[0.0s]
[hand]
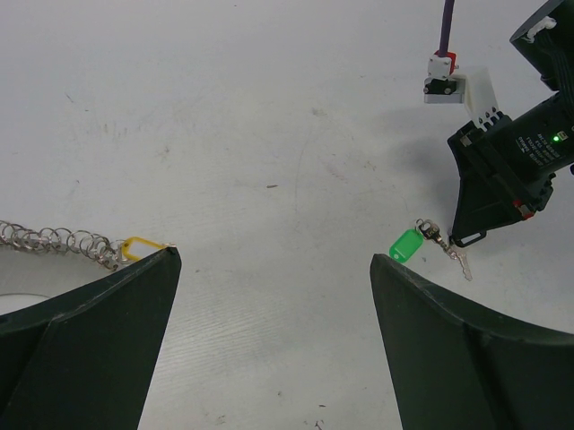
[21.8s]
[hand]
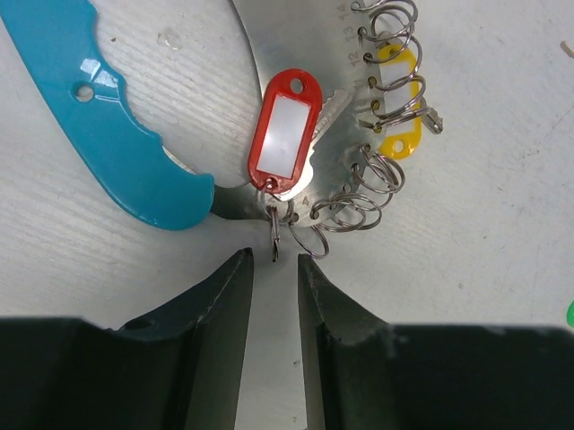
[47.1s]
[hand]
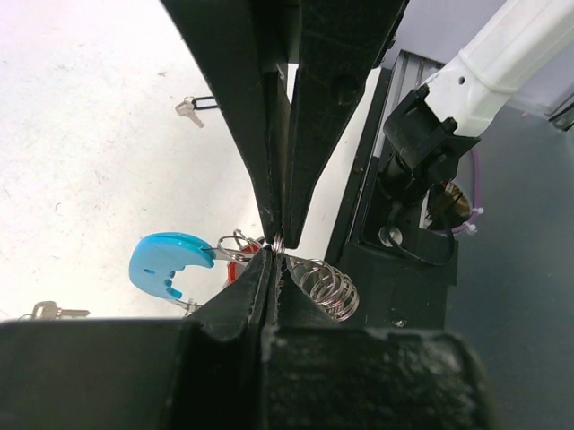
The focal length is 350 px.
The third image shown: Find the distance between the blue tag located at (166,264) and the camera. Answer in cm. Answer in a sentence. The camera is 18.8 cm from the blue tag located at (166,264).
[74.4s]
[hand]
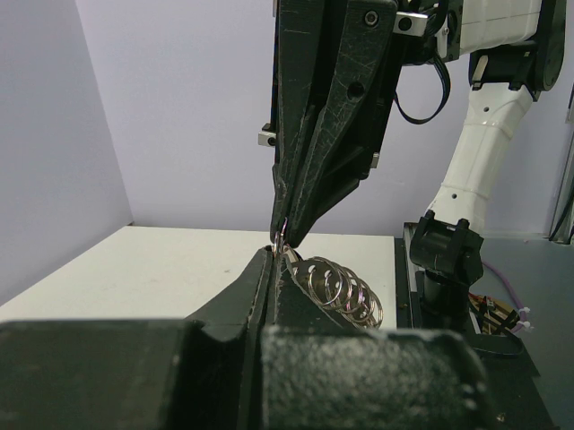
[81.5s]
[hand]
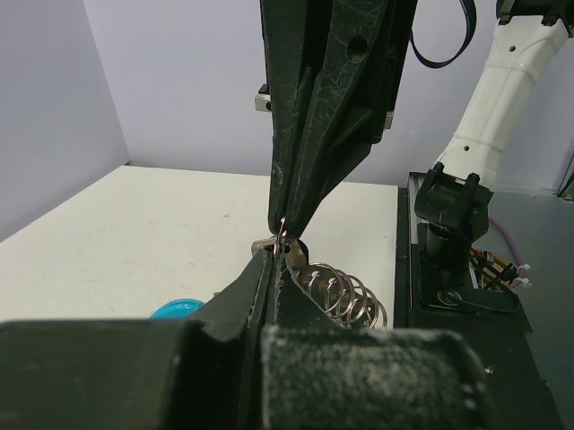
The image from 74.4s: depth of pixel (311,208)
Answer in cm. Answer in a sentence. It's 17.3 cm away.
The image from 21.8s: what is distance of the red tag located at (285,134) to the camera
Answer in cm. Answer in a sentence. I'd say 14.0 cm.
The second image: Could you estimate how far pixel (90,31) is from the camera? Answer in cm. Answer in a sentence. I'd say 11.9 cm.
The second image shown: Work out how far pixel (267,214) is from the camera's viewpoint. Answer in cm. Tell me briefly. 15.0 cm from the camera.
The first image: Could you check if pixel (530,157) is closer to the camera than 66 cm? Yes.
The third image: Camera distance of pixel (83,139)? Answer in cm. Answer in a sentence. That's 46.0 cm.
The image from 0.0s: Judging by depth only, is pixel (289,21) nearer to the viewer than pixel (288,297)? No.
